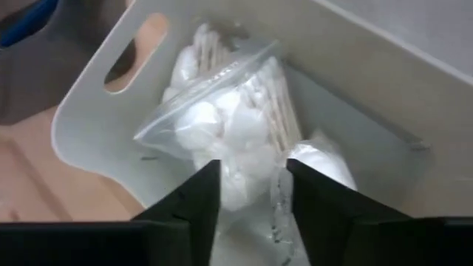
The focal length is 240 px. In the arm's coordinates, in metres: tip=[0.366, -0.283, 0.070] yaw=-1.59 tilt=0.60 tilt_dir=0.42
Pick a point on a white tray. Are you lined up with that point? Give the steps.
White tray: pixel (82, 119)
Where the gripper would land if it went straight down: (267, 172)
Gap right in the image ≈ -0.104 m
Gap up in the image ≈ 0.030 m
Image right, in the arm's axes = (cos(yaw), sin(yaw)) = (cos(-1.59), sin(-1.59)) = (-0.019, -1.000)
Image up, in the arm's axes = (-sin(yaw), cos(yaw)) = (1.000, -0.019)
Move = gap right × image right + gap up × image up = -0.104 × (-0.019, -1.000) + 0.030 × (1.000, -0.019) = (0.032, 0.103) m
Target = tip + move = (0.366, -0.283) + (0.032, 0.103) = (0.398, -0.180) m
Distance to move = √(0.032² + 0.103²) = 0.108 m
Lined up (within 0.02 m)? 0.108 ≥ 0.02, so no
